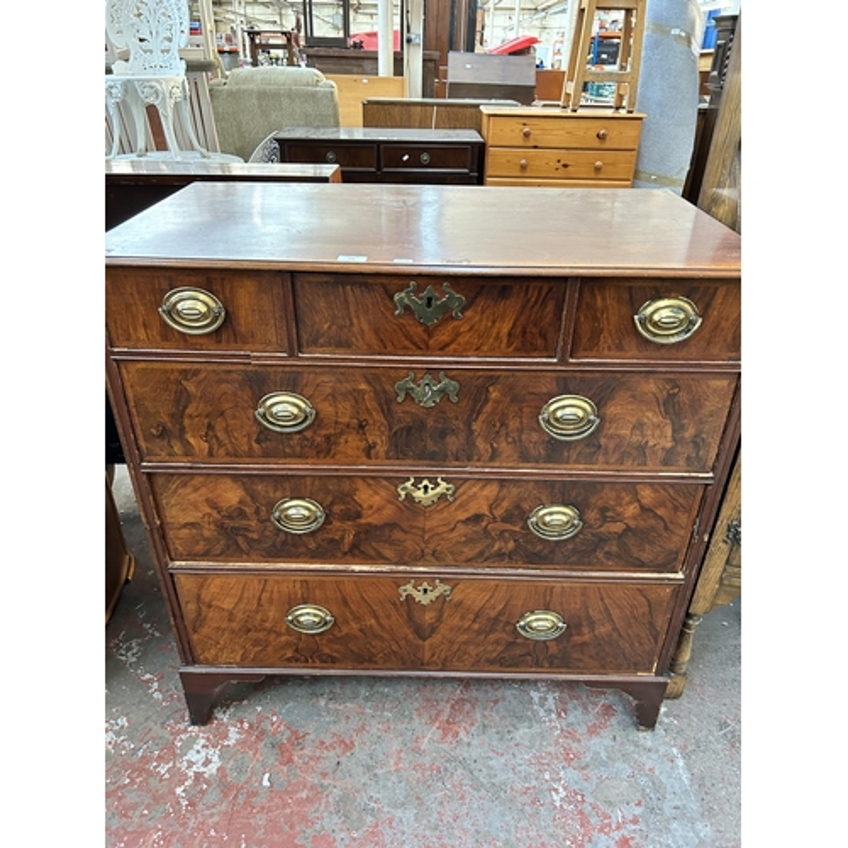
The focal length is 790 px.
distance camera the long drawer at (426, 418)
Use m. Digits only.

1.165

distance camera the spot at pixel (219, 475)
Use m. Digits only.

1.201

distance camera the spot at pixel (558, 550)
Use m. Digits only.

1.261

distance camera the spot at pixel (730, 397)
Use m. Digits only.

1.144

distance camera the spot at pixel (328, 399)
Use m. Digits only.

1.151

